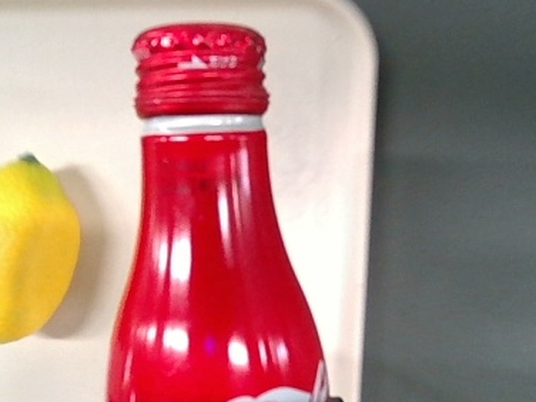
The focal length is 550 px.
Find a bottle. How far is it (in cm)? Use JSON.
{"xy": [218, 384], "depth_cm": 10.1}
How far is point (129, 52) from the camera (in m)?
0.270
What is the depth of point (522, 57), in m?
0.252
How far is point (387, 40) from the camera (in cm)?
25.9
